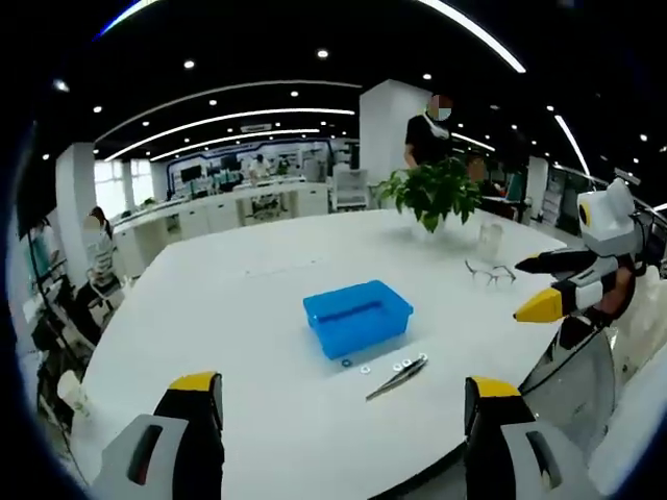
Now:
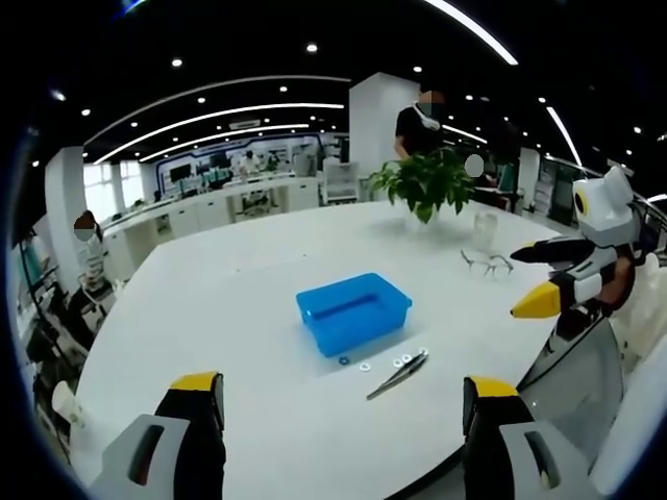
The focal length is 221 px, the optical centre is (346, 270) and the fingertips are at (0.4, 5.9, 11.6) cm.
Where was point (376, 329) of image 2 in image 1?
[379, 334]
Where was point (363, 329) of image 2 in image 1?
[365, 334]
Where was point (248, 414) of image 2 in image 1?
[252, 411]
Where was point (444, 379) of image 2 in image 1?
[443, 383]
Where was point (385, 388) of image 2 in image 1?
[384, 390]
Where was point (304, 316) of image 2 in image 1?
[311, 320]
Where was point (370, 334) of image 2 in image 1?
[372, 339]
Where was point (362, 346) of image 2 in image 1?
[364, 350]
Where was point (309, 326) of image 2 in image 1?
[314, 330]
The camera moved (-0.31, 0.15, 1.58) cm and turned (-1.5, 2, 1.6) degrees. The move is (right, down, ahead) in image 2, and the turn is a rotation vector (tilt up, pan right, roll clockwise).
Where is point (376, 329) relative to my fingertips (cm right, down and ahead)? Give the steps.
In image 1: (379, 334)
Lens distortion: small
Corrected for the turn = (379, 334) rotated by (1.5, -2, -1.6) degrees = (373, 327)
Parallax in x = 373 − 376 = -3 px, too small to triangulate
Depth by eye ≈ 34.2 cm
Right of the camera ≈ 4.8 cm
Down from the camera ≈ 9.4 cm
From the fingertips = (right, down, depth) − fingertips = (4.8, 9.4, 34.2) − (0.4, 5.9, 11.6) = (4.4, 3.5, 22.6) cm
Between the fingers? no
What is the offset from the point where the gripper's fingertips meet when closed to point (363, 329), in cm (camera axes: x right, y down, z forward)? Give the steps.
In image 1: (365, 334)
Lens distortion: small
Corrected for the turn = (365, 334) rotated by (1.5, -2, -1.6) degrees = (359, 327)
Parallax in x = 359 − 363 = -4 px, too small to triangulate
Depth by eye ≈ 32.4 cm
Right of the camera ≈ 2.5 cm
Down from the camera ≈ 8.9 cm
From the fingertips = (right, down, depth) − fingertips = (2.5, 8.9, 32.4) − (0.4, 5.9, 11.6) = (2.1, 3.0, 20.8) cm
Between the fingers? no
